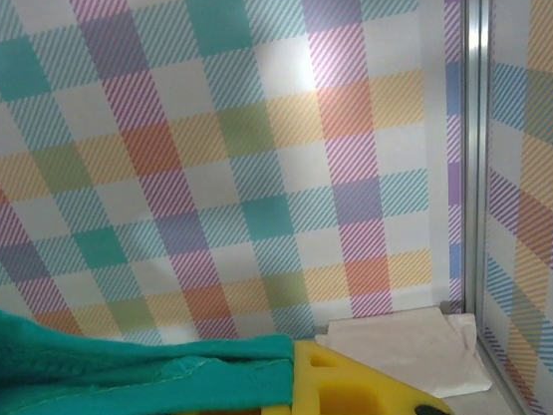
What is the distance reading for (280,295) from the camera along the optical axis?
836 mm

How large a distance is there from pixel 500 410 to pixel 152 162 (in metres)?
0.727

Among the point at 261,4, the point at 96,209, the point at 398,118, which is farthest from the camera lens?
the point at 96,209

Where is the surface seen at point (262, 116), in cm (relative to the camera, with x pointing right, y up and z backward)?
(-2.4, 15.7, -67.8)

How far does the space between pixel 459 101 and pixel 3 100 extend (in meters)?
0.779

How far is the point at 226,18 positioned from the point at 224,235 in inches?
15.27

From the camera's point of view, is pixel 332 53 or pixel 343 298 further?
pixel 343 298

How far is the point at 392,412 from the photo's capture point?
2.36 inches

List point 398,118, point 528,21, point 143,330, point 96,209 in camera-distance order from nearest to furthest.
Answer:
point 528,21
point 398,118
point 96,209
point 143,330

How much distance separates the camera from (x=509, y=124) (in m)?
0.586

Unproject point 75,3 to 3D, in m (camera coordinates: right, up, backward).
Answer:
(-0.310, 0.314, -0.610)

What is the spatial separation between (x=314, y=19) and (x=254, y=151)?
23.5 centimetres

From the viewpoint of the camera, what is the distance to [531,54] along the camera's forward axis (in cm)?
50.5

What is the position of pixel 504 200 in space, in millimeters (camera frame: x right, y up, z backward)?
(378, 12, -637)

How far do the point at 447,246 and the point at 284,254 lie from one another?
13.04 inches

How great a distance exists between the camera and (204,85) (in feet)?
2.159

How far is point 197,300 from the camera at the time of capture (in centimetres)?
84.5

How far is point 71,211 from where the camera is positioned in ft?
2.503

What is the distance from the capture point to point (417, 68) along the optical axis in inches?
25.21

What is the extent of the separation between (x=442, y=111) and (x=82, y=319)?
85.8 cm

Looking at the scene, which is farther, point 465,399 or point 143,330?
point 143,330

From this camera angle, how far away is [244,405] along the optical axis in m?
0.069

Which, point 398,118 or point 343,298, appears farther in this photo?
point 343,298
